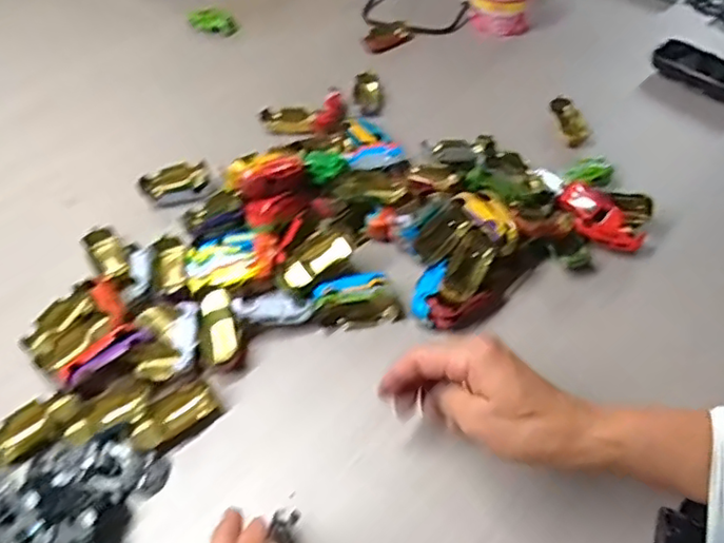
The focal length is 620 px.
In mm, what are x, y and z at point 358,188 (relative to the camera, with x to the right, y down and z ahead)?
(0, -75, 571)

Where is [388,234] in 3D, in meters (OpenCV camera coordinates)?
(0.026, -0.032, 0.559)

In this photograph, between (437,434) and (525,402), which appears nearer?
(525,402)

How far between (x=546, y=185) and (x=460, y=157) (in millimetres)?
86

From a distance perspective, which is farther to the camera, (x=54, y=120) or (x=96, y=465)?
(x=54, y=120)

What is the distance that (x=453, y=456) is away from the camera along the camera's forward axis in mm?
427

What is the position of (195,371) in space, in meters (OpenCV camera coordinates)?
(-0.123, 0.077, 0.488)

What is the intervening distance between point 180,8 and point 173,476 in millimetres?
656

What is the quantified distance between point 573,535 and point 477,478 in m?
0.073

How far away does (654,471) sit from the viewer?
33.3cm

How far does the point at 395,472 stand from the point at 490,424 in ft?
0.351

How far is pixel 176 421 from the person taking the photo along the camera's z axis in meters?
0.469

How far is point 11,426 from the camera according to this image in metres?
0.477

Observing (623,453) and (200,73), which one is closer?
(623,453)

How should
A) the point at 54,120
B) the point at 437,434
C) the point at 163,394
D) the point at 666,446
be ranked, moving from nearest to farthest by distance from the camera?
the point at 666,446, the point at 437,434, the point at 163,394, the point at 54,120

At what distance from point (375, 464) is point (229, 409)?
0.403ft

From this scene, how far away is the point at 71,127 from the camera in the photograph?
0.746m

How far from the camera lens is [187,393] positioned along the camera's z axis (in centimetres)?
48.2

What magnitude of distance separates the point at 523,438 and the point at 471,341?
6.5 centimetres

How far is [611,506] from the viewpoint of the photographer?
38.4cm

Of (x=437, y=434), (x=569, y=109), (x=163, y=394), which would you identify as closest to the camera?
(x=437, y=434)

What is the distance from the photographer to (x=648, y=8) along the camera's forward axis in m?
0.798

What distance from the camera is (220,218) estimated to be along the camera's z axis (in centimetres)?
56.9
